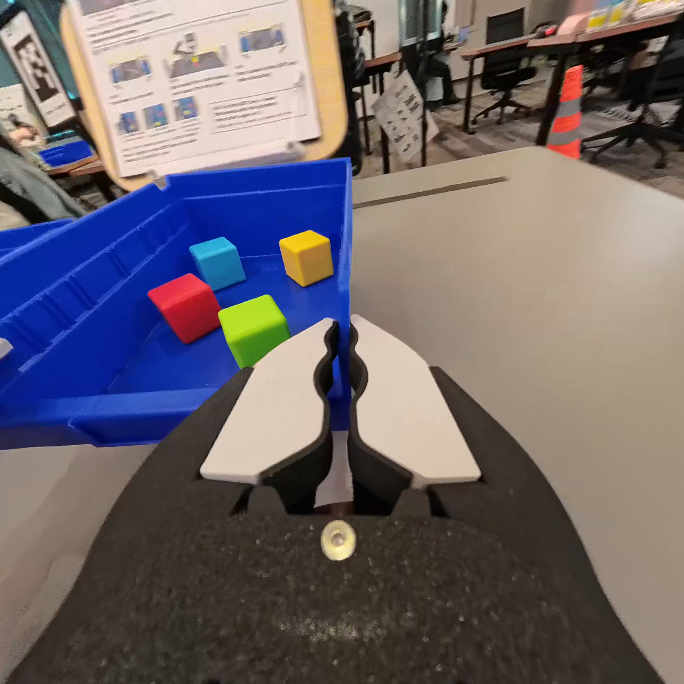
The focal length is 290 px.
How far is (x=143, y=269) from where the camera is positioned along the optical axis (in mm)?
265

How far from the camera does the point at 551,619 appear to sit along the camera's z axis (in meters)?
0.041

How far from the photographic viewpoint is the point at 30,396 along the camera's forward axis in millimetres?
173

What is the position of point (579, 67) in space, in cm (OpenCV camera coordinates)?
(102.1, -118.2, 123.5)

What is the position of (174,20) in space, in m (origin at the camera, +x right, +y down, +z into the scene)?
(-0.208, -0.398, 0.355)

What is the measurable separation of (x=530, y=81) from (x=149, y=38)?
649.4 centimetres

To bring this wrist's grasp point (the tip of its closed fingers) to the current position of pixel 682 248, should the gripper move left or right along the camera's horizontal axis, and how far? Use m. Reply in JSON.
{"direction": "right", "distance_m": 0.355}

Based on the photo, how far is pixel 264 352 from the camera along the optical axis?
0.666ft

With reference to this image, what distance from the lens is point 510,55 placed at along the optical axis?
3245 mm

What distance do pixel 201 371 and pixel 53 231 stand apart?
13.6 centimetres

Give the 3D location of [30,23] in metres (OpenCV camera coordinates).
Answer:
(-0.976, -0.997, 0.899)

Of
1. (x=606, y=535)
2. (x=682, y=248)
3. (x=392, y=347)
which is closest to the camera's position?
(x=392, y=347)

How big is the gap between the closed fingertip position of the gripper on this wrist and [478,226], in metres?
0.363

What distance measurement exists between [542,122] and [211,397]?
3.138m

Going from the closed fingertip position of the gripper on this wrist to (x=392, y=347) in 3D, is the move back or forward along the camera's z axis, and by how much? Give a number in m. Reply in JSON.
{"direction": "back", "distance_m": 0.039}

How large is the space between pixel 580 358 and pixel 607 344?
28 mm

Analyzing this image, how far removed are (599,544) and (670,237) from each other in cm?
35.9

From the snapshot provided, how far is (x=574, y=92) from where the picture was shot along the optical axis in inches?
50.43

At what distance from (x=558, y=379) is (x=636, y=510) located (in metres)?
0.089

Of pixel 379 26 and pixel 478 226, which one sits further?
pixel 379 26

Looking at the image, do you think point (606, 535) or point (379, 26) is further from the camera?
point (379, 26)

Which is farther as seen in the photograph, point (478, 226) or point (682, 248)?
point (478, 226)

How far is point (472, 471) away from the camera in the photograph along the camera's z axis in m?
0.065

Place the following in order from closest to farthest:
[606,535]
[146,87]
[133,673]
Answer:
[133,673] < [606,535] < [146,87]

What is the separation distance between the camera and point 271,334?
19.8 centimetres

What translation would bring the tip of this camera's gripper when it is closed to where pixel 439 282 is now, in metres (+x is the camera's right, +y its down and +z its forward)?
(0.112, -0.058, 0.186)

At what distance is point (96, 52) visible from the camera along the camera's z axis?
367mm
